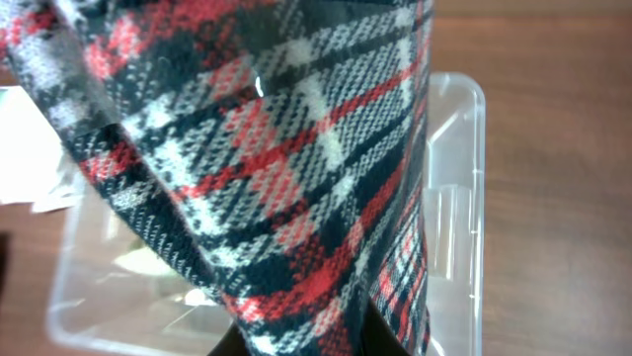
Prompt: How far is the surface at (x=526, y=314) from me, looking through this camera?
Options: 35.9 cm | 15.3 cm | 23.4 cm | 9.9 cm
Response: 35.9 cm

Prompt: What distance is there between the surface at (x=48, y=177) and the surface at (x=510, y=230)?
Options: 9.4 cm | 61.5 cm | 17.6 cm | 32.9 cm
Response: 61.5 cm

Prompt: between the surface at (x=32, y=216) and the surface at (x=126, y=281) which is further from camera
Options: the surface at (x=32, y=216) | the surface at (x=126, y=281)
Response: the surface at (x=32, y=216)

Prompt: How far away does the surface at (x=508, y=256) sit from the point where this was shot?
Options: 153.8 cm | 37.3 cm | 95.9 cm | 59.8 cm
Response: 37.3 cm

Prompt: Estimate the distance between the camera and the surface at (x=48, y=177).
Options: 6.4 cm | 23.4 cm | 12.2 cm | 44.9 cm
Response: 44.9 cm

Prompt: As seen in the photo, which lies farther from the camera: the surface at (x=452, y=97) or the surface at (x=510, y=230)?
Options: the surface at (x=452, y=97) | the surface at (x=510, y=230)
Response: the surface at (x=510, y=230)

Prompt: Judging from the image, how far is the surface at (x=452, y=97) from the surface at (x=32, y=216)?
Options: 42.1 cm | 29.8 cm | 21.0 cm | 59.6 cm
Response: 59.6 cm

